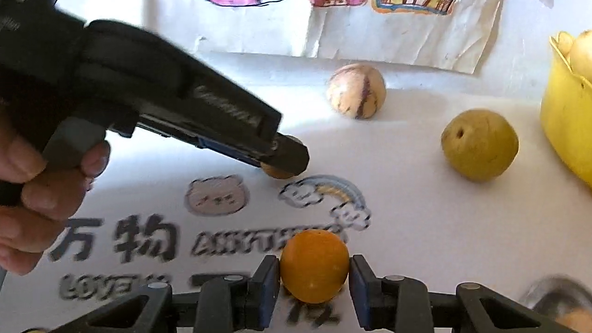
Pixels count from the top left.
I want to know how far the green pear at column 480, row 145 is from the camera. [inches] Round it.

9 in

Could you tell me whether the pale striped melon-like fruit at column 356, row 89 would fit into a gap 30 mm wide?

no

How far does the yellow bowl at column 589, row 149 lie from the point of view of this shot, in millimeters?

232 mm

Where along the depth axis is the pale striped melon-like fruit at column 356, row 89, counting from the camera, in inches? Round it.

10 in

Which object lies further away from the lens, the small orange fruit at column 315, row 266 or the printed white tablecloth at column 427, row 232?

the printed white tablecloth

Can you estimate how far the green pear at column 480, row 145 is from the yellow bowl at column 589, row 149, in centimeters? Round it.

13 cm

